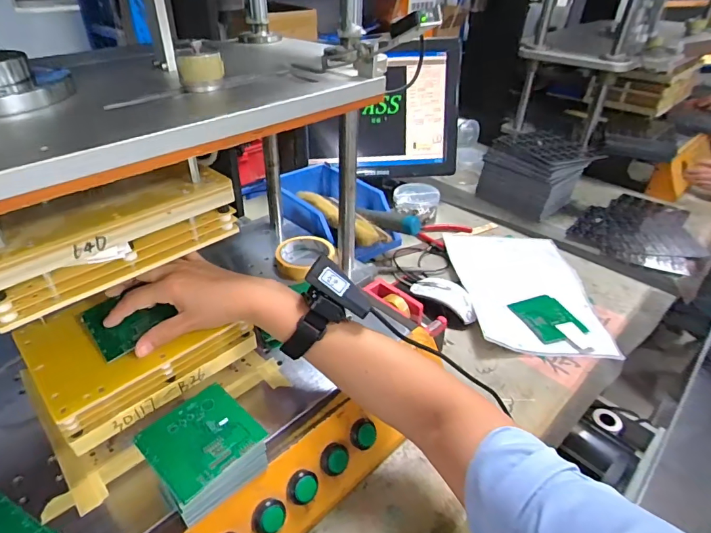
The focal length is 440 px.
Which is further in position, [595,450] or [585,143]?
[585,143]

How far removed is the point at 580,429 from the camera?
69.5cm

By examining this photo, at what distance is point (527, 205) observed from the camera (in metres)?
0.966

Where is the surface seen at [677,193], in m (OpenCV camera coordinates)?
(0.740, -0.168, 1.063)

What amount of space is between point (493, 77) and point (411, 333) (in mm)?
868

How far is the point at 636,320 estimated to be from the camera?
0.718m

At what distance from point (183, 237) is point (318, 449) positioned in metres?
0.252

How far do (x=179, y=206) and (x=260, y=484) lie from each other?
0.884 feet

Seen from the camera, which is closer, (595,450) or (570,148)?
(595,450)

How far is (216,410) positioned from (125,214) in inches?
7.50

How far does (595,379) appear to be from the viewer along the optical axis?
660 millimetres

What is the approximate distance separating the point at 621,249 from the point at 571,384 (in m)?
0.405

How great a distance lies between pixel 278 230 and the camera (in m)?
0.769

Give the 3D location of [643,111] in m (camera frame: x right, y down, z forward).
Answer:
(0.720, -0.389, 1.153)

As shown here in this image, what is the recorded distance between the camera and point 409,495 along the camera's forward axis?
1.578 feet

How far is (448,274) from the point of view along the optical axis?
77.9 cm

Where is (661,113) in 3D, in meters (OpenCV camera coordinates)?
(0.778, -0.390, 1.173)

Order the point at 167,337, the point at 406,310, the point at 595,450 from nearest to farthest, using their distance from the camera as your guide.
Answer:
the point at 167,337
the point at 406,310
the point at 595,450

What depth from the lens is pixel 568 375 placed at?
2.042ft

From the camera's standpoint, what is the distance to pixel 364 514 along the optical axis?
45.7 cm

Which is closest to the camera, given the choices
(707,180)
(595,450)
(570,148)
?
(595,450)

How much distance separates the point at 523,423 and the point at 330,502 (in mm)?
273

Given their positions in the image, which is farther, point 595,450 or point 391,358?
point 595,450
